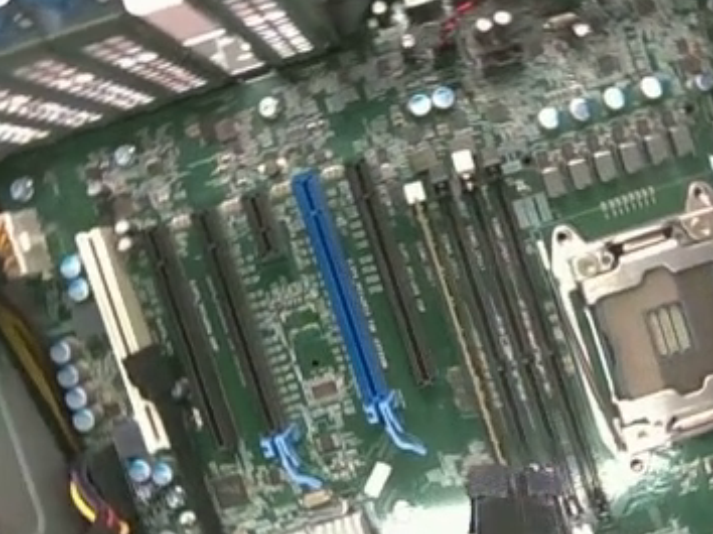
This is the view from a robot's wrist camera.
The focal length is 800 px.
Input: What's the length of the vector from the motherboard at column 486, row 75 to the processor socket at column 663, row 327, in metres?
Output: Roughly 0.120 metres
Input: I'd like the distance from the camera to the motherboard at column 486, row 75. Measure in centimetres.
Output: Roughly 30.1 centimetres
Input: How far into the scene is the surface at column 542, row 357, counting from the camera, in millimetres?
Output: Roughly 304 millimetres
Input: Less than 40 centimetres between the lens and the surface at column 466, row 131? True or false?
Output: True
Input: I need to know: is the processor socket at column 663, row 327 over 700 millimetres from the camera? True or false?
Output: False
